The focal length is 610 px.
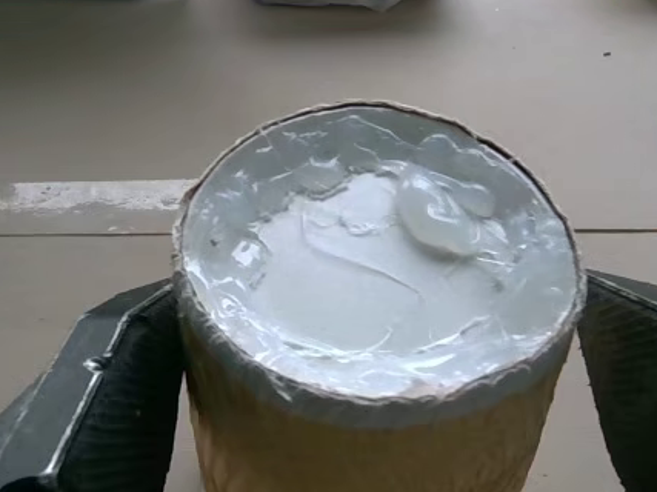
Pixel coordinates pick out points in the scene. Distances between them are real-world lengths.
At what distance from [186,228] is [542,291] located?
0.047 meters

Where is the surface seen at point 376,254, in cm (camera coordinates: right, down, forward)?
(0.7, 0.1, 8.3)

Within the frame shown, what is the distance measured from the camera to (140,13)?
0.263 metres

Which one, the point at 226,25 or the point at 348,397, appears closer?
the point at 348,397

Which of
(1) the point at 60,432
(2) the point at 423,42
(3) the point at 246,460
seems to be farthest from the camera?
(2) the point at 423,42

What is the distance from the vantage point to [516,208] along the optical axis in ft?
0.285

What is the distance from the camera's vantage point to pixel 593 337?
0.092m

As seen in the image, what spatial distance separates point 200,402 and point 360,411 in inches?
1.12

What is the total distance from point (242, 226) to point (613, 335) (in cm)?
5.5

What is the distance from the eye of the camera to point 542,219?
8.5 centimetres

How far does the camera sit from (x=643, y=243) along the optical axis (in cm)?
17.2

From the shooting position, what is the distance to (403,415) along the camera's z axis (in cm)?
6.7

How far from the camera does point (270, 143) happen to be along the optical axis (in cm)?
9.3

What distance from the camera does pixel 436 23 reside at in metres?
0.250

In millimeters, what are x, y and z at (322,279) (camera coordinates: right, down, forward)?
(-1, 4, 80)

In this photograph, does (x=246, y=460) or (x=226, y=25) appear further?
(x=226, y=25)

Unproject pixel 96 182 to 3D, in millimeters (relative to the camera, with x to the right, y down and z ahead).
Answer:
(-73, -20, 190)

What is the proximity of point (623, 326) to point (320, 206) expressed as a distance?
0.148ft

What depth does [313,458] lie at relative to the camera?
0.240 feet

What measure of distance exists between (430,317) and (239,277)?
0.98 inches

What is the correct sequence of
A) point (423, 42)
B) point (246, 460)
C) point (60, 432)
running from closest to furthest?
point (60, 432) < point (246, 460) < point (423, 42)
